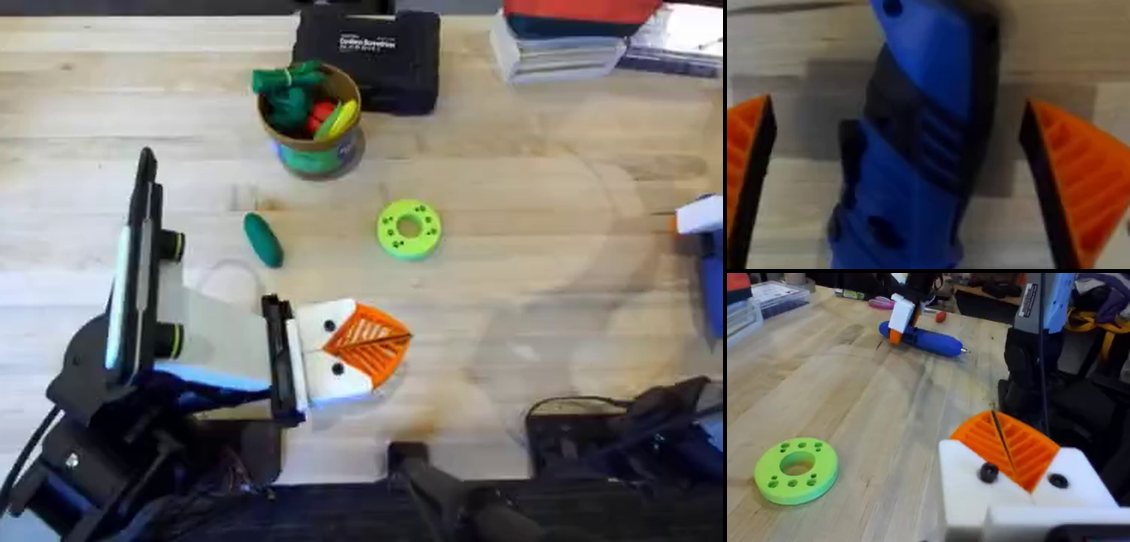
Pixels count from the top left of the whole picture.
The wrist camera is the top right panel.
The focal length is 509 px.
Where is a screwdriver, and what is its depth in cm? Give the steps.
Pixel: (916, 135)
Edge pixels: (838, 137), (980, 169)
Size in pixels = sqrt((980 - 838)^2 + (169 - 137)^2) = 146 px
True size: about 5.4 cm
Distance = focal length * true size / size in pixels = 509 * 5.4 / 146 = 18.8 cm
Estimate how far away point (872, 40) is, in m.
0.202
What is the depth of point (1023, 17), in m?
0.195
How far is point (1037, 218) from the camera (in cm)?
23.3
